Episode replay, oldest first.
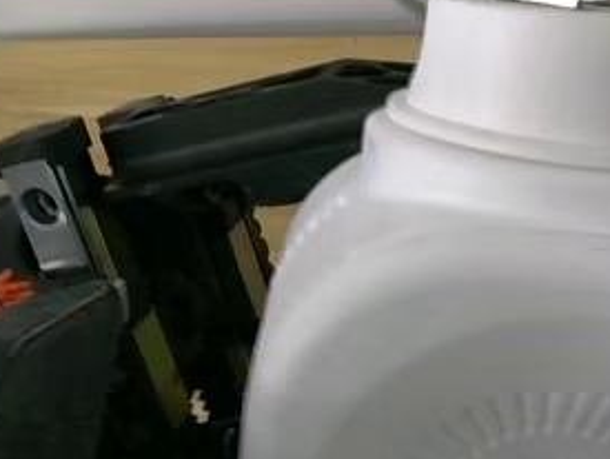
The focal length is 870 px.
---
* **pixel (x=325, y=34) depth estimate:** 449 millimetres
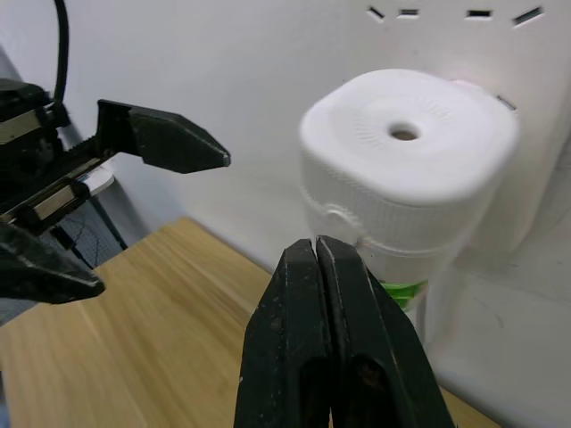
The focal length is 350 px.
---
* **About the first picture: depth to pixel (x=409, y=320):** 68 millimetres
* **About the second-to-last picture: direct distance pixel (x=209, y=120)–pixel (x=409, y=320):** 71 millimetres
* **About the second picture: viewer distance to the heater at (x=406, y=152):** 91 millimetres
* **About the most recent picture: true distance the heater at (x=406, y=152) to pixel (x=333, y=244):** 33 millimetres
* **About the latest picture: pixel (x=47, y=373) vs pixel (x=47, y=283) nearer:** Pixel (x=47, y=283)
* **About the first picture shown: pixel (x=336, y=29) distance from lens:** 442 millimetres
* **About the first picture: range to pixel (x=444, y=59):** 74 millimetres
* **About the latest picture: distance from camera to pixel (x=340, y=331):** 65 millimetres
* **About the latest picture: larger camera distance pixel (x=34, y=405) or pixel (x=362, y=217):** Pixel (x=34, y=405)
